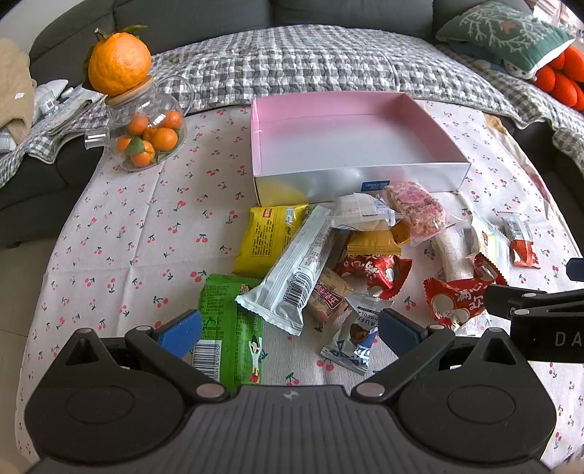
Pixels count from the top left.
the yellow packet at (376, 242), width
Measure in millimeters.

18 mm

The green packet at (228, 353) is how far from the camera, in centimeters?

16.5 cm

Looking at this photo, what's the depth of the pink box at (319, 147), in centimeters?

34.3 cm

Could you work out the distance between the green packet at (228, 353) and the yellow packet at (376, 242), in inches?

5.1 in

